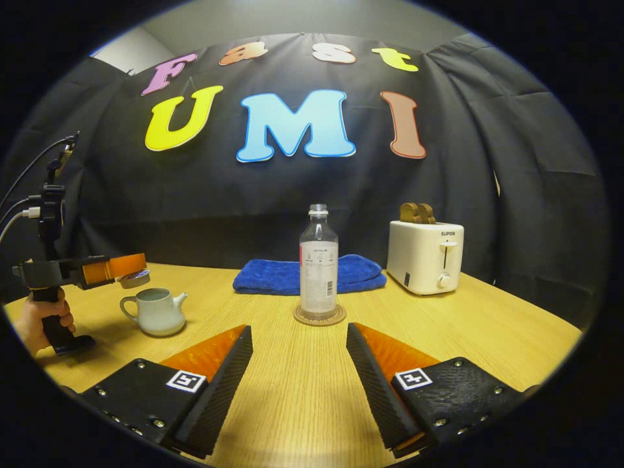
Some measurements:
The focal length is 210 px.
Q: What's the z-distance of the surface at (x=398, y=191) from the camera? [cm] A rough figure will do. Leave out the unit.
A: 59
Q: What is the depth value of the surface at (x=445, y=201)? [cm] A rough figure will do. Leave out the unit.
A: 61
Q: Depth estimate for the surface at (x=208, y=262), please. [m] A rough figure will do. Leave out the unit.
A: 0.59
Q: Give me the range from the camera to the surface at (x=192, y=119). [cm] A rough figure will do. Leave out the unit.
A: 53
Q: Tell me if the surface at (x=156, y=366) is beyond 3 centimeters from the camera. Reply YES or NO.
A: YES
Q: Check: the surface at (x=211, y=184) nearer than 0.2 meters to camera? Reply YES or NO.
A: NO
